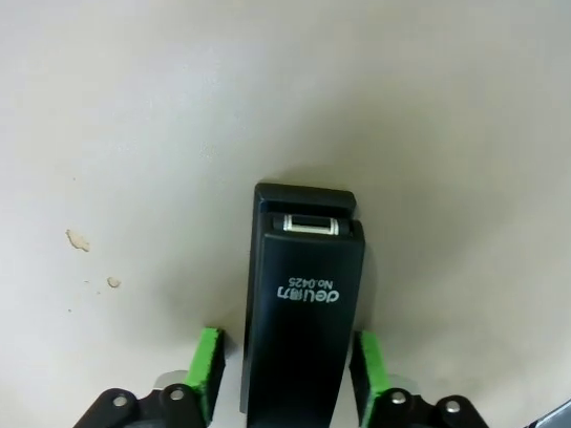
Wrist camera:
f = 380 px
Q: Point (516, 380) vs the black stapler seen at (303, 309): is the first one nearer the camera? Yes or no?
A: No.
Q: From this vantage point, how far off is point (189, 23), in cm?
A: About 10.0 cm.
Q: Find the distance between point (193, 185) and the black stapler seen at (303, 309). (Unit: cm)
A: About 5.7 cm.
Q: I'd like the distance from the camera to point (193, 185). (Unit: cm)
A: About 12.3 cm.
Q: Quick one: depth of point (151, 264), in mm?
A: About 137 mm.
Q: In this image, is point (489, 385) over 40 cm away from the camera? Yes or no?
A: No.
